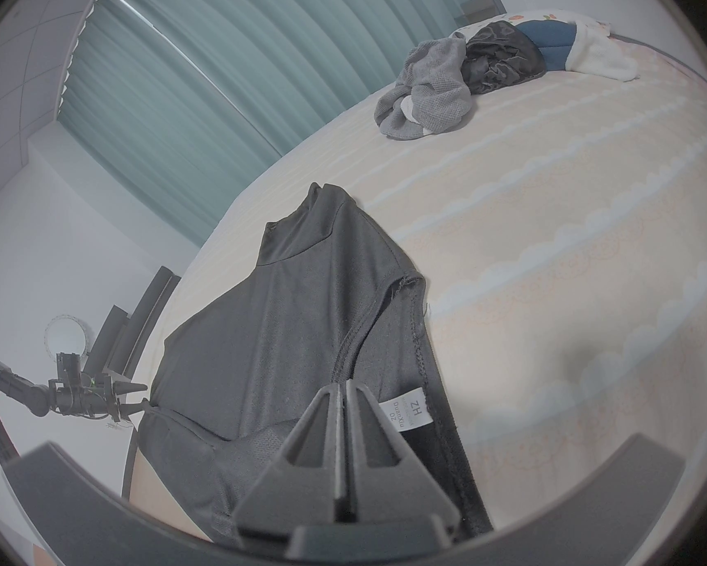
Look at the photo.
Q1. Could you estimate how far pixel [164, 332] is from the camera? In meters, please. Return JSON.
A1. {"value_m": 0.525}

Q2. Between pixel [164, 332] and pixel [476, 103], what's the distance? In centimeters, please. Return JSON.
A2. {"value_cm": 96.2}

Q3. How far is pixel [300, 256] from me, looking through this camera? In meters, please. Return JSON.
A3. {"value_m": 0.255}

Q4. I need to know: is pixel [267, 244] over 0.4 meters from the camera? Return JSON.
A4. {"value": false}

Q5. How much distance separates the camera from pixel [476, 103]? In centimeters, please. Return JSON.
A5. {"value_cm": 24.3}

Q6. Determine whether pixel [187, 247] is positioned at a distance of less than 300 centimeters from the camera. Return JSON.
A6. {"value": true}

